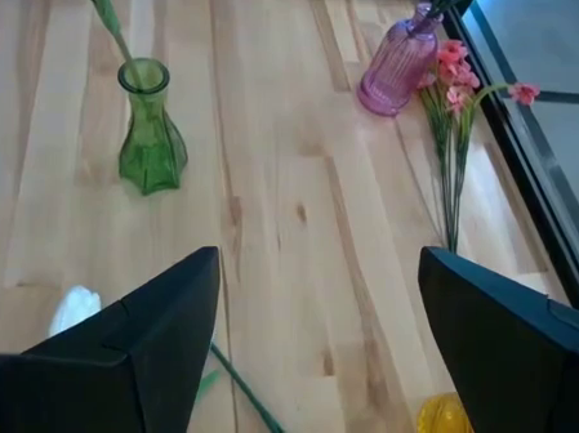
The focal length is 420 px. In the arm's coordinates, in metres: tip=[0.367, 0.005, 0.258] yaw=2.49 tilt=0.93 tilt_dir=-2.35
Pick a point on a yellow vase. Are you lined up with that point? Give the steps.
Yellow vase: pixel (440, 407)
Going straight down, the gripper lands at: (243, 394)
Gap right in the image ≈ 0.159 m
Gap up in the image ≈ -0.007 m
Image right, in the arm's axes = (cos(yaw), sin(yaw)) = (cos(2.49), sin(2.49)) = (-0.795, 0.606)
Image up, in the arm's axes = (-sin(yaw), cos(yaw)) = (-0.606, -0.795)
Move = gap right * image right + gap up * image up = 0.159 * (-0.795, 0.606) + (-0.007) * (-0.606, -0.795) = (-0.122, 0.102) m
New position = tip + move = (0.367, 0.005) + (-0.122, 0.102) = (0.245, 0.107) m
Distance to move = sqrt((-0.122)^2 + 0.102^2) = 0.159 m
Lined up (within 0.02 m)? 0.159 >= 0.02, so no
